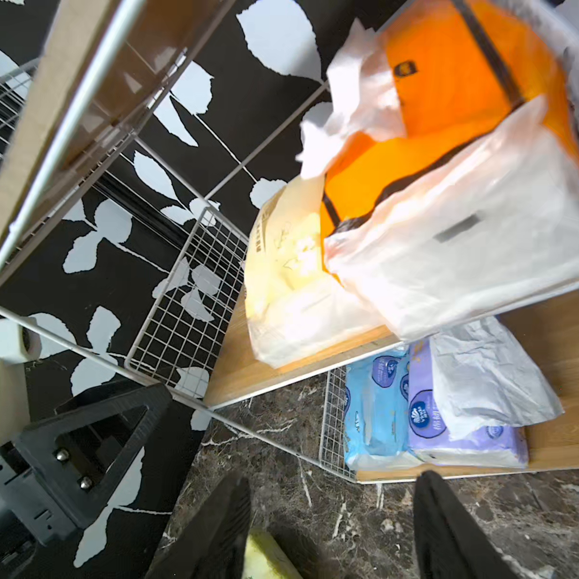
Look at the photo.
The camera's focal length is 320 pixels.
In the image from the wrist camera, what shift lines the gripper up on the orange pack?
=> Right by 5.2 cm; up by 10.7 cm.
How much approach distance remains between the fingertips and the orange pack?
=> 8.0 cm.
